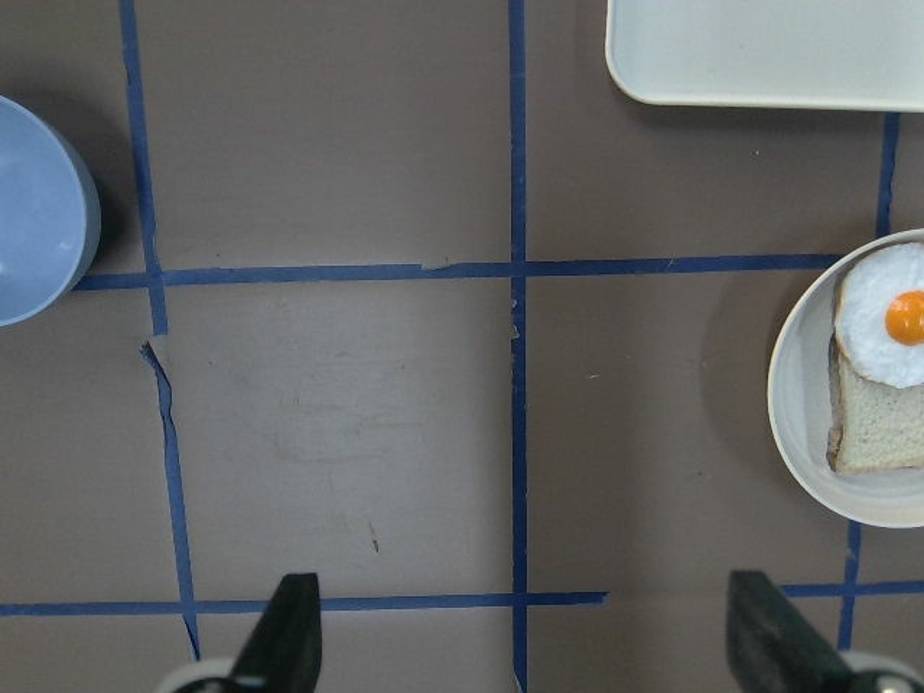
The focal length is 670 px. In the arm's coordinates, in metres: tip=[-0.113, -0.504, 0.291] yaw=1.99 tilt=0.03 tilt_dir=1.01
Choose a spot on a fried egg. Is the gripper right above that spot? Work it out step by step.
Fried egg: pixel (881, 306)
Where the gripper would land: (481, 375)
Error right in the picture ≈ 0.253 m
Error up in the picture ≈ 0.045 m
Picture right, in the arm's axes = (cos(yaw), sin(yaw)) = (cos(1.99), sin(1.99)) = (-0.407, 0.913)
Picture up, in the arm's axes = (-sin(yaw), cos(yaw)) = (-0.913, -0.407)
Move = error right * picture right + error up * picture up = 0.253 * (-0.407, 0.913) + 0.045 * (-0.913, -0.407) = (-0.144, 0.213) m
Target = tip + move = (-0.113, -0.504) + (-0.144, 0.213) = (-0.257, -0.291) m
Length of the move = sqrt((-0.144)^2 + 0.213^2) = 0.257 m
Lined up (within 0.02 m)? 0.257 >= 0.02, so no
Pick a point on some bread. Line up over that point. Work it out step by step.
Bread: pixel (877, 432)
Where the gripper would land: (481, 375)
Error right in the picture ≈ 0.265 m
Error up in the picture ≈ -0.041 m
Picture right, in the arm's axes = (cos(yaw), sin(yaw)) = (cos(1.99), sin(1.99)) = (-0.407, 0.913)
Picture up, in the arm's axes = (-sin(yaw), cos(yaw)) = (-0.913, -0.407)
Move = error right * picture right + error up * picture up = 0.265 * (-0.407, 0.913) + (-0.041) * (-0.913, -0.407) = (-0.070, 0.259) m
Target = tip + move = (-0.113, -0.504) + (-0.070, 0.259) = (-0.183, -0.245) m
Length of the move = sqrt((-0.070)^2 + 0.259^2) = 0.268 m
Lined up to begin with (within 0.02 m)? 0.268 >= 0.02, so no
